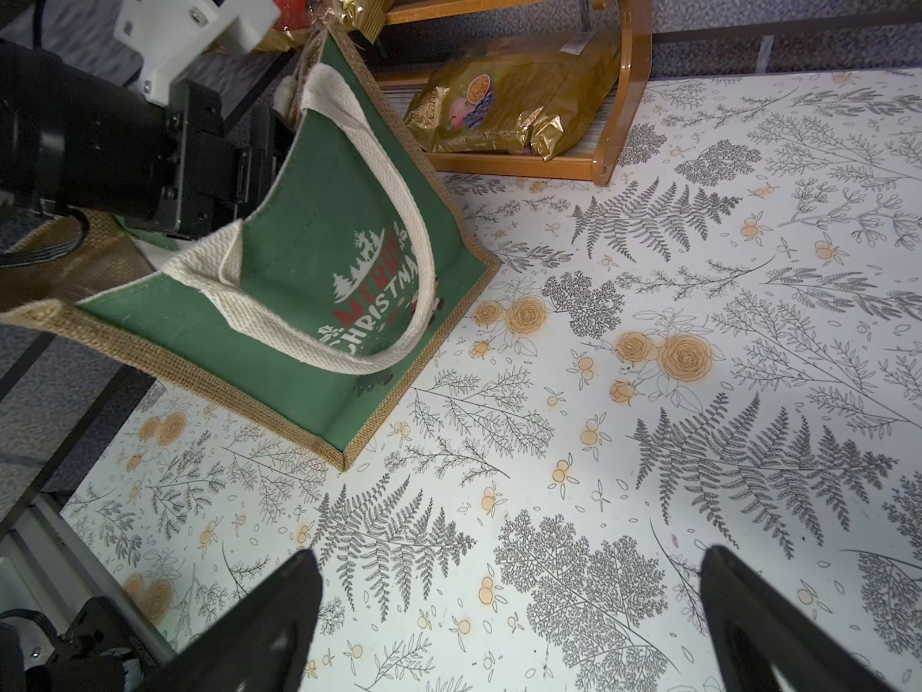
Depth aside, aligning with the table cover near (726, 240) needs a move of 19.5 cm to the right and 1.4 cm up.
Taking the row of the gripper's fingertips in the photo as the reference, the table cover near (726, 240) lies above it.
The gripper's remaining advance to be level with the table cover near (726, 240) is 29.0 cm.
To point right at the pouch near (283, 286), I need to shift 13.3 cm to the left and 1.7 cm up.
